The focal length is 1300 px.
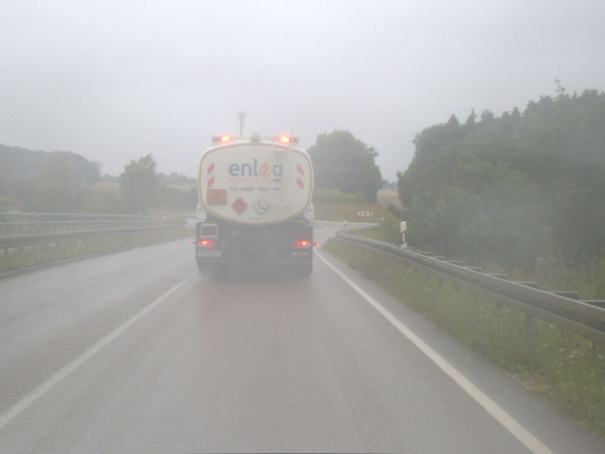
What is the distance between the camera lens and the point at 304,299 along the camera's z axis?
2637cm

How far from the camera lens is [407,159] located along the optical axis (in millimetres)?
25962

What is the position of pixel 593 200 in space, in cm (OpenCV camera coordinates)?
(701, -63, 3136)

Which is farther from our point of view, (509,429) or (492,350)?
(492,350)

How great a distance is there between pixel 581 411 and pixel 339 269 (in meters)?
16.5

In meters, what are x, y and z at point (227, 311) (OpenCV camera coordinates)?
(-1.52, 1.70, 26.27)

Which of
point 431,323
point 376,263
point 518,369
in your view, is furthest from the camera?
point 376,263

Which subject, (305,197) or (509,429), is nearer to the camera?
(509,429)

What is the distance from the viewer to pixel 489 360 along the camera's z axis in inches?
499

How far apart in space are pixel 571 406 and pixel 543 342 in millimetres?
3004

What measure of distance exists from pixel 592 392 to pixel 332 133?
16004 millimetres

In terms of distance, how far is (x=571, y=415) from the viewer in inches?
380

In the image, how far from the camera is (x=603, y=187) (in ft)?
108

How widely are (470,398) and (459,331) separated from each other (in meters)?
5.62

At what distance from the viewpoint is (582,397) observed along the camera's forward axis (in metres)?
9.99

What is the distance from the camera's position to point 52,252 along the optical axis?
3373 cm

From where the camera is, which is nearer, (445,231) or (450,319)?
(450,319)

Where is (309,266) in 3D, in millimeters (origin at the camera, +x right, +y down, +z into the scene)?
(149, 810, 26355)

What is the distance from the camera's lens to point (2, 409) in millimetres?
9447

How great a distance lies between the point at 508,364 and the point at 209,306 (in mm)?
14075

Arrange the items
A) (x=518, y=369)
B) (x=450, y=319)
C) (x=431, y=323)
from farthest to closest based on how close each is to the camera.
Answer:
(x=431, y=323)
(x=450, y=319)
(x=518, y=369)

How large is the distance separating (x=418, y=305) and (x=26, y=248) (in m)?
17.1

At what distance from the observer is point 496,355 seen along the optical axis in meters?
13.1
